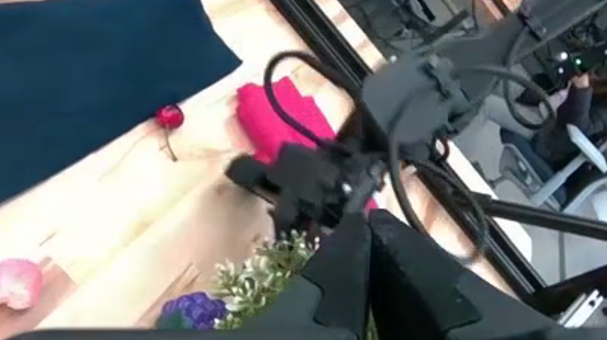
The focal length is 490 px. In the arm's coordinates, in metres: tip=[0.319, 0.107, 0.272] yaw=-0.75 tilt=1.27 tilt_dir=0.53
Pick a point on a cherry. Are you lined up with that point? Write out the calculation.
Cherry: at (167, 120)
Spot straight below the gripper: below the image
Offset right in the image: about 0.027 m
Offset up in the image: about 0.271 m
Image right, in the arm's axes = (cos(yaw), sin(yaw)) = (cos(-0.75), sin(-0.75)) = (0.732, -0.682)
Image up, in the arm's axes = (-sin(yaw), cos(yaw)) = (0.682, 0.732)
Move = offset right * image right + offset up * image up = 0.027 * (0.732, -0.682) + 0.271 * (0.682, 0.732) = (0.205, 0.180) m
Goal = tip + move = (0.319, 0.107) + (0.205, 0.180) = (0.524, 0.287) m
Length of the move = sqrt(0.205^2 + 0.180^2) = 0.273 m
Lined up (within 0.02 m)? 0.273 >= 0.02, so no
